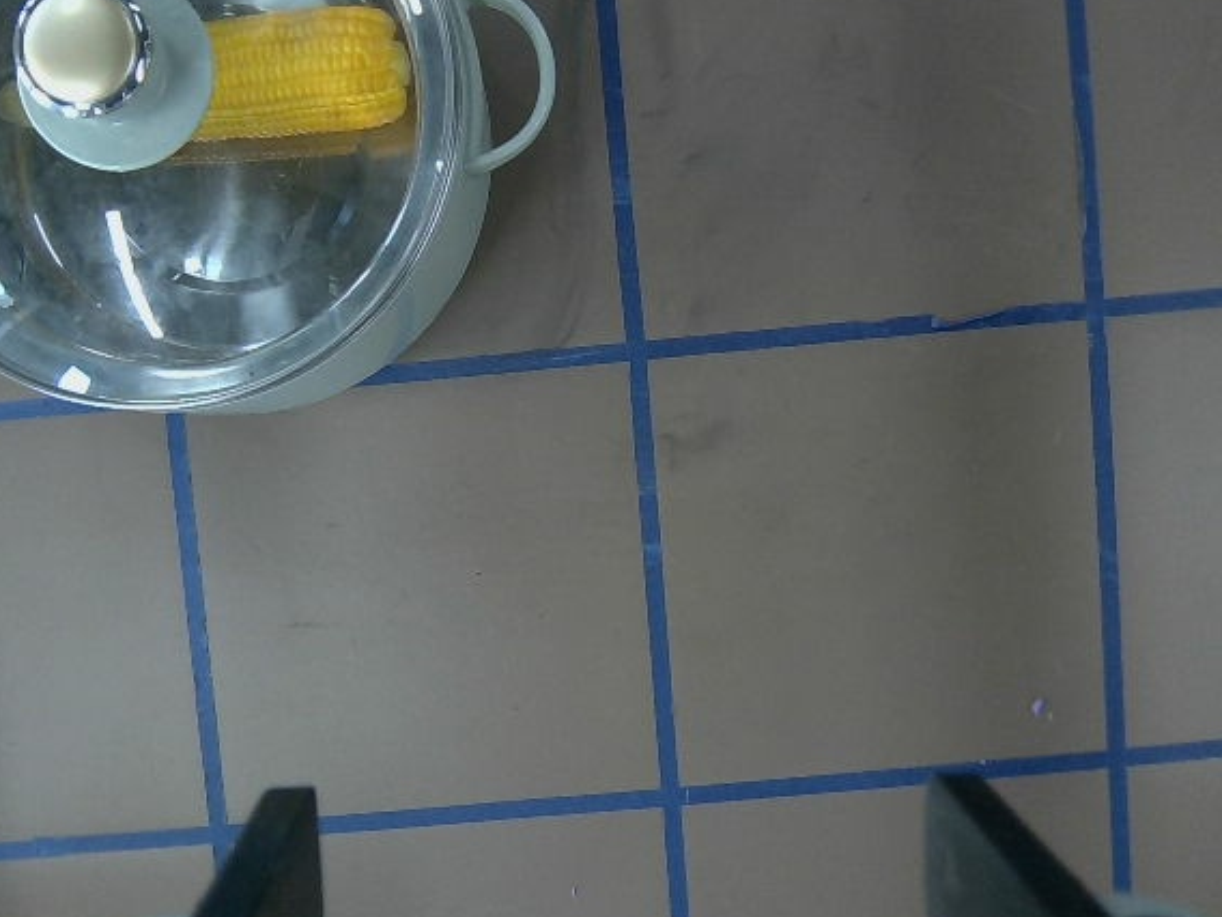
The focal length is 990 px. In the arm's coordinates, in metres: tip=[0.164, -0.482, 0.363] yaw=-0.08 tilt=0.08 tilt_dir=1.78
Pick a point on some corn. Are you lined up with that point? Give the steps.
Corn: pixel (304, 72)
Going straight down, the gripper lands at: (583, 535)
Offset right in the picture ≈ -0.112 m
Offset up in the picture ≈ 0.205 m
Picture right, in the arm's axes = (cos(yaw), sin(yaw)) = (cos(-0.08), sin(-0.08)) = (0.997, -0.080)
Picture up, in the arm's axes = (-sin(yaw), cos(yaw)) = (0.080, 0.997)
Move = offset right × picture right + offset up × picture up = -0.112 × (0.997, -0.080) + 0.205 × (0.080, 0.997) = (-0.095, 0.213) m
Target = tip + move = (0.164, -0.482) + (-0.095, 0.213) = (0.069, -0.269) m
Length of the move = √((-0.095)² + 0.213²) = 0.233 m
Lined up (within 0.02 m)? 0.233 ≥ 0.02, so no
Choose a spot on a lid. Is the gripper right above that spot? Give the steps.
Lid: pixel (26, 78)
Going straight down, the gripper lands at: (583, 535)
Offset right in the picture ≈ -0.178 m
Offset up in the picture ≈ 0.174 m
Picture right, in the arm's axes = (cos(yaw), sin(yaw)) = (cos(-0.08), sin(-0.08)) = (0.997, -0.080)
Picture up, in the arm's axes = (-sin(yaw), cos(yaw)) = (0.080, 0.997)
Move = offset right × picture right + offset up × picture up = -0.178 × (0.997, -0.080) + 0.174 × (0.080, 0.997) = (-0.164, 0.188) m
Target = tip + move = (0.164, -0.482) + (-0.164, 0.188) = (0.000, -0.294) m
Length of the move = √((-0.164)² + 0.188²) = 0.249 m
Lined up (within 0.02 m)? 0.249 ≥ 0.02, so no
